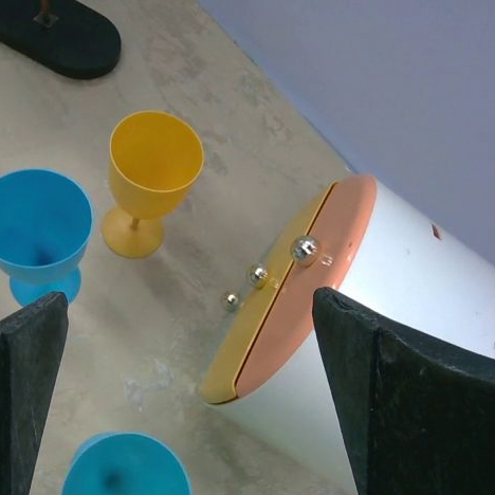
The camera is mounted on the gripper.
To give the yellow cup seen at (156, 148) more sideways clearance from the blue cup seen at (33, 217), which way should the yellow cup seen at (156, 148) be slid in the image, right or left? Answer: Right.
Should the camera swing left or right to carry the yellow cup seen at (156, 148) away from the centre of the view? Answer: Right.
